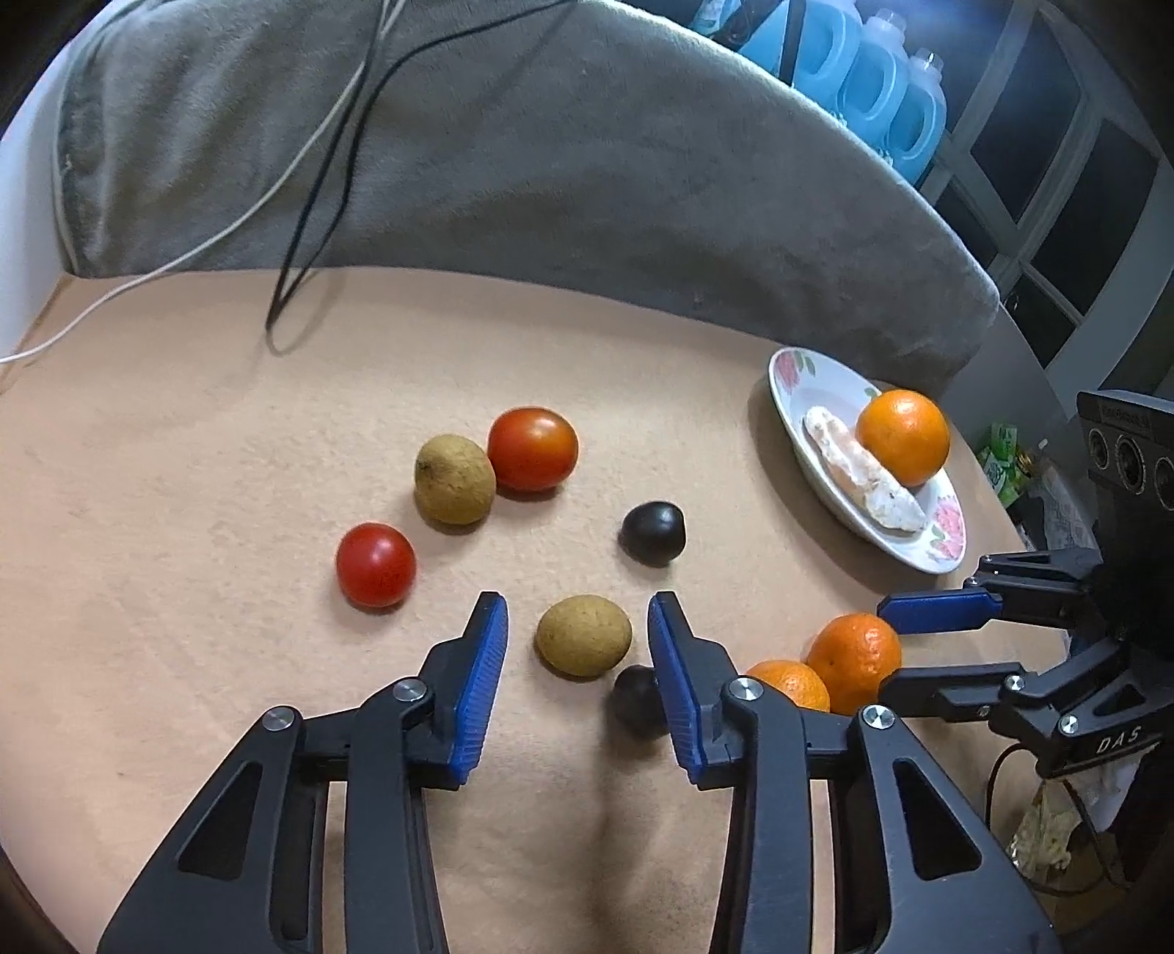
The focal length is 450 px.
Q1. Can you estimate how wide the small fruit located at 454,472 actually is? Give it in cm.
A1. 2.6 cm

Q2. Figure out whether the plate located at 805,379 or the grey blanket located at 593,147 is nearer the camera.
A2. the grey blanket

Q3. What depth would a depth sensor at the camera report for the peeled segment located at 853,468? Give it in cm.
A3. 22.8 cm

